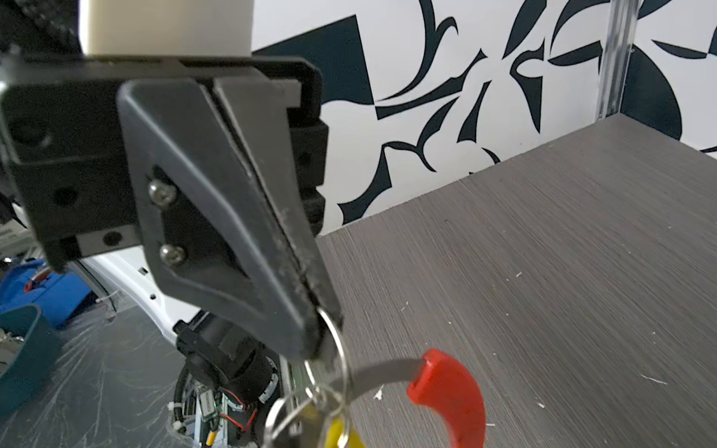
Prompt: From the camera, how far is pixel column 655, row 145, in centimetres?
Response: 65.7 centimetres

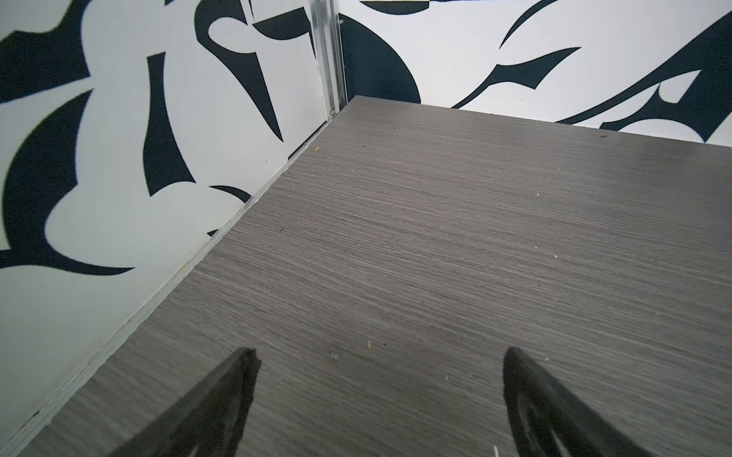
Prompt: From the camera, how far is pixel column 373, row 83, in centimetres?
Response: 45.0 centimetres

